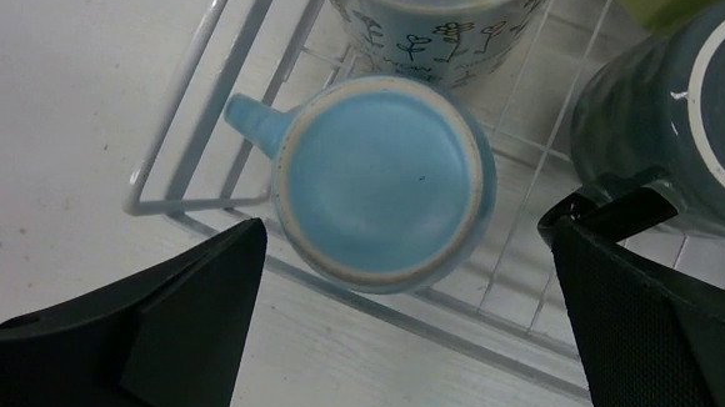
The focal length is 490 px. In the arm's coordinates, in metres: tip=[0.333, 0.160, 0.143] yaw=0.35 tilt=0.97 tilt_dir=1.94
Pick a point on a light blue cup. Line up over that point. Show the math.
Light blue cup: at (384, 179)
Spot straight below the gripper: (405, 220)
Gap right in the picture ≈ -0.005 m
Gap up in the picture ≈ 0.012 m
Picture right, in the arm's axes = (cos(yaw), sin(yaw)) = (cos(0.35), sin(0.35)) = (0.939, 0.343)
Picture up, in the arm's axes = (-sin(yaw), cos(yaw)) = (-0.343, 0.939)
Move = gap right × picture right + gap up × picture up = -0.005 × (0.939, 0.343) + 0.012 × (-0.343, 0.939) = (-0.009, 0.010) m
New position = tip + move = (0.333, 0.160) + (-0.009, 0.010) = (0.324, 0.170) m
Distance to move = √((-0.009)² + 0.010²) = 0.013 m
Lined up already (within 0.02 m)? 0.013 < 0.02, so yes
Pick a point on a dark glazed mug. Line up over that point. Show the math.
Dark glazed mug: at (688, 122)
Spot straight below the gripper: (405, 220)
Gap right in the picture ≈ 0.086 m
Gap up in the picture ≈ 0.029 m
Picture right, in the arm's axes = (cos(yaw), sin(yaw)) = (cos(0.35), sin(0.35)) = (0.939, 0.343)
Picture up, in the arm's axes = (-sin(yaw), cos(yaw)) = (-0.343, 0.939)
Move = gap right × picture right + gap up × picture up = 0.086 × (0.939, 0.343) + 0.029 × (-0.343, 0.939) = (0.071, 0.057) m
New position = tip + move = (0.333, 0.160) + (0.071, 0.057) = (0.404, 0.217) m
Distance to move = √(0.071² + 0.057²) = 0.091 m
Lined up already (within 0.02 m)? 0.091 ≥ 0.02, so no
